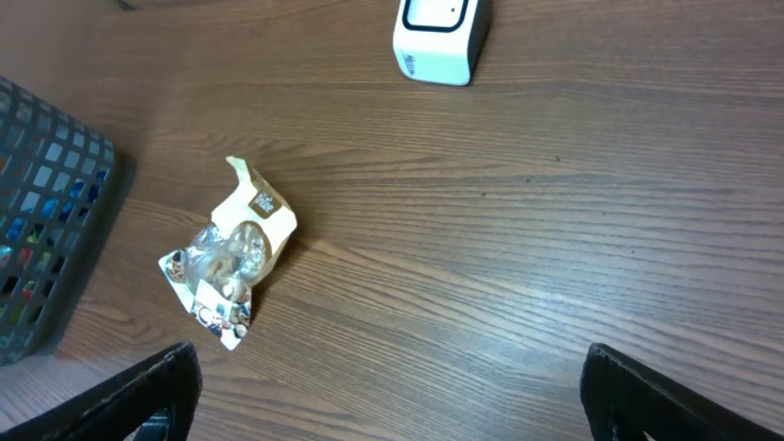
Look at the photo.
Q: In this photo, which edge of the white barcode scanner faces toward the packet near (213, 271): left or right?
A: Left.
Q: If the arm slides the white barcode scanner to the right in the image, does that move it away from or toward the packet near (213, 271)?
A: Away from.
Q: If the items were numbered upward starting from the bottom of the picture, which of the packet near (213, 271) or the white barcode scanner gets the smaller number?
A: The packet.
